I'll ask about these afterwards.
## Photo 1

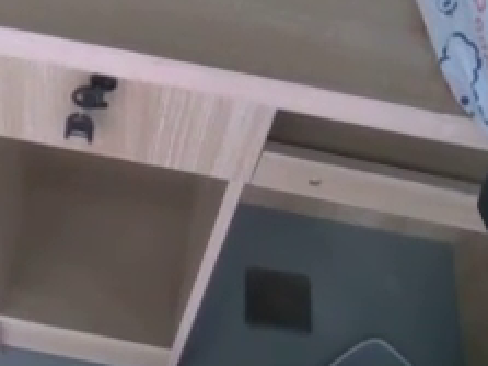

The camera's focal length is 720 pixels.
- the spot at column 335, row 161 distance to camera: 628 millimeters.
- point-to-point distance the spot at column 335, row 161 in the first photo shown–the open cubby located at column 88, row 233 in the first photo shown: 550 millimeters.
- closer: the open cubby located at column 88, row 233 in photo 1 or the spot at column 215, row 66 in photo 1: The spot at column 215, row 66 in photo 1.
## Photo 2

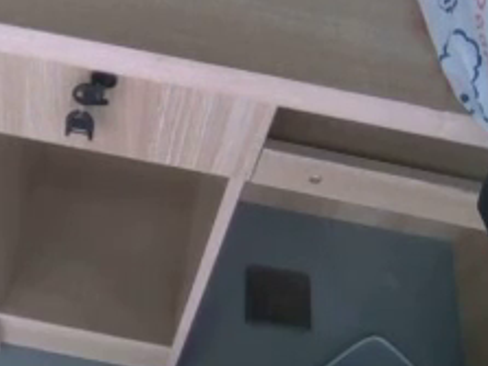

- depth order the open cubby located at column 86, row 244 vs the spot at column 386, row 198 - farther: The open cubby located at column 86, row 244.
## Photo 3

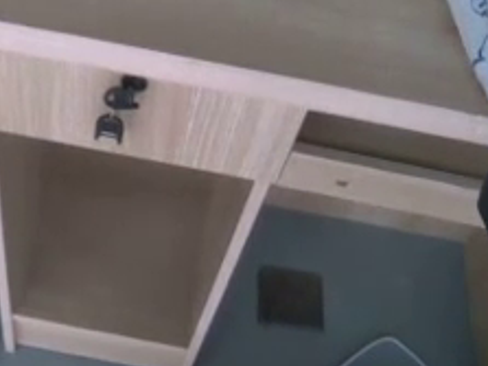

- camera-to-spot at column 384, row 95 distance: 554 millimeters.
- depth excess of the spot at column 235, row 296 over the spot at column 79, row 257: 162 millimeters.
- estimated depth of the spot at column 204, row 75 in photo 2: 539 millimeters.
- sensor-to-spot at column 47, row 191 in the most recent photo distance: 1037 millimeters.
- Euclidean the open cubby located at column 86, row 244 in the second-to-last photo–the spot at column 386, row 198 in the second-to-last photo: 536 millimeters.
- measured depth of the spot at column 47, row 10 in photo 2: 530 millimeters.
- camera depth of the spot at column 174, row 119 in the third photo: 592 millimeters.
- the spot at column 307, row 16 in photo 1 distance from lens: 593 millimeters.
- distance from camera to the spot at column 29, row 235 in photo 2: 1037 millimeters.
